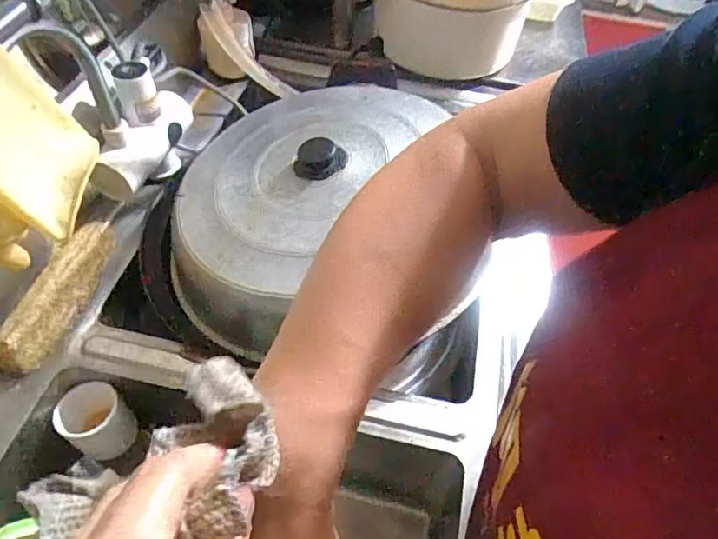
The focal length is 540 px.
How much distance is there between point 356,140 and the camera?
584mm

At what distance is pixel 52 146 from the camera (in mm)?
447

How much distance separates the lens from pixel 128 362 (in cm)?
55.0

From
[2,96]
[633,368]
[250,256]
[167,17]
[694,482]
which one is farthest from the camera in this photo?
[167,17]

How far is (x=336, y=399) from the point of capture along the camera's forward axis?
239 mm

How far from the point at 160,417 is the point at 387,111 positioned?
0.436m

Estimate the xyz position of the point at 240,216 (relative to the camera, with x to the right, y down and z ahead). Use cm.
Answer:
(-11.9, -5.3, 55.2)

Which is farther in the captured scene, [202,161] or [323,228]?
[202,161]

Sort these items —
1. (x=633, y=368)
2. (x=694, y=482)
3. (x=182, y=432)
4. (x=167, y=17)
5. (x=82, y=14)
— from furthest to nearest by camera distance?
(x=167, y=17), (x=82, y=14), (x=633, y=368), (x=694, y=482), (x=182, y=432)

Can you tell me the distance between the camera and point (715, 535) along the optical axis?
0.746ft

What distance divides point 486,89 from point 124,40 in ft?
1.750

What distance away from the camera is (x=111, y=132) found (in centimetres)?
61.9

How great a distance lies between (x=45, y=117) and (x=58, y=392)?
0.270 metres

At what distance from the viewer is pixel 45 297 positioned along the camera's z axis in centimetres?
54.7

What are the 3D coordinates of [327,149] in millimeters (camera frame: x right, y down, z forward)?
(-33, -127, 572)

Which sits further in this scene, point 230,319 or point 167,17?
point 167,17

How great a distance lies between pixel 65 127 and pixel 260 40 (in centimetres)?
50.7

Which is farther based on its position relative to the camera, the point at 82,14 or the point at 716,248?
the point at 82,14

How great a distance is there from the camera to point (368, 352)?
248 mm

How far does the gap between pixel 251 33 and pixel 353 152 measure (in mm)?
411

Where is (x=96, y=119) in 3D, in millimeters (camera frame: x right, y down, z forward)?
(-308, -176, 649)

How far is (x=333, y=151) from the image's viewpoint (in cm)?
56.9

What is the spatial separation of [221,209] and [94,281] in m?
0.163
